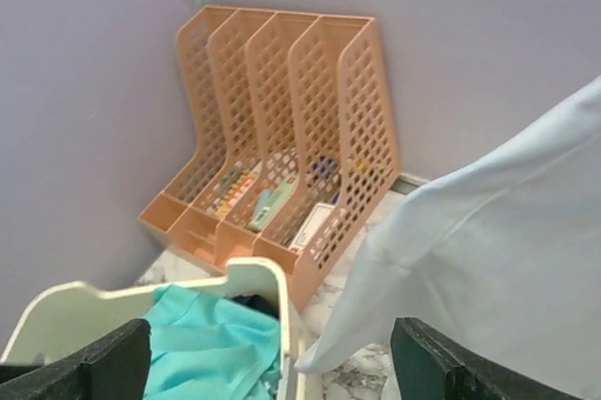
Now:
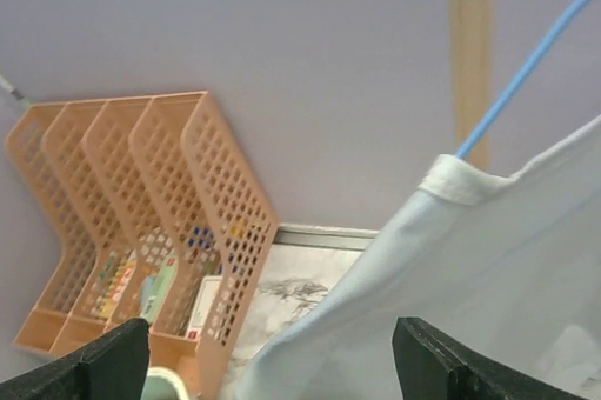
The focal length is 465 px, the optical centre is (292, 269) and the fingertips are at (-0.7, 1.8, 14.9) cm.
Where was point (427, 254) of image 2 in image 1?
[594, 142]
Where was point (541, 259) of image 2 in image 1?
out of view
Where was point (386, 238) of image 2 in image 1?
[561, 110]
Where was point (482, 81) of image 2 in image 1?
out of view
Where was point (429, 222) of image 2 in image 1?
out of view
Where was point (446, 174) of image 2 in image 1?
out of view
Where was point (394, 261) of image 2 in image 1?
[562, 137]
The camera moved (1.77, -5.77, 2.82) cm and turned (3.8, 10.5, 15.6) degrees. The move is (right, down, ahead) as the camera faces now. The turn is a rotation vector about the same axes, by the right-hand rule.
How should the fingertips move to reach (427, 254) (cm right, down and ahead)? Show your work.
Match in image 1: (594, 142)
Lens distortion: small
With the camera's turn undone = (594, 142) rotated by (-3.8, -10.5, -15.6) degrees = (446, 126)
Shift in y = 126 - 254 = -128 px
Pixels from centre = 126 - 269 = -143 px
Depth = (focal length * move down - pixels from centre * move ahead) / shift = (465 * (-5.77) - (-143) * 2.82) / (-128) = (-2683.05 - (-403.26)) / (-128) = -2279.79 / (-128) = 17.8 cm
Right of the camera = (x - centre x) * depth / focal length = (427 - 292) * 17.8 / 465 = 5.2 cm
Down from the camera = (y - centre y) * depth / focal length = (254 - 269) * 17.8 / 465 = -0.6 cm
Offset = (right, down, depth) - fingertips = (5.2, -0.6, 17.8) - (-0.7, 1.8, 14.9) = (5.9, -2.4, 2.9) cm
Between the fingers? no
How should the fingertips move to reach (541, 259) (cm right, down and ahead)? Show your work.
Match in image 1: out of view, so can't triangulate
Estimated depth ≈ 26.2 cm
Right of the camera ≈ 14.2 cm
Down from the camera ≈ -0.6 cm
Offset = (right, down, depth) - fingertips = (14.2, -0.6, 26.2) - (-0.7, 1.8, 14.9) = (14.9, -2.4, 11.3) cm
Between the fingers? no
